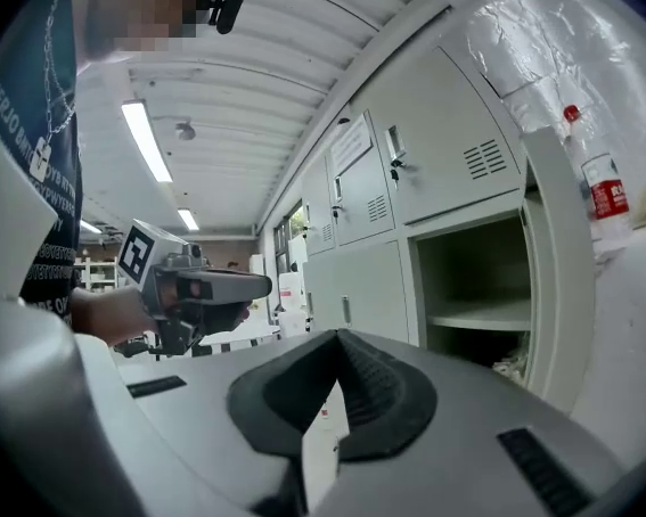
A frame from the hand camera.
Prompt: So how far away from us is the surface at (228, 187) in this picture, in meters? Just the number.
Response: 2.685

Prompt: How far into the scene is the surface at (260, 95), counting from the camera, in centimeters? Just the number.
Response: 115.2

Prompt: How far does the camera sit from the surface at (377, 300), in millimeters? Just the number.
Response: 471

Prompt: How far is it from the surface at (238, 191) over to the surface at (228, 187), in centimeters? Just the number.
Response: 25.4

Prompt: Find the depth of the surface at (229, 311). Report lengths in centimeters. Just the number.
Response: 20.7

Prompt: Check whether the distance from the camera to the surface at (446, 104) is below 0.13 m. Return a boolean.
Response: false

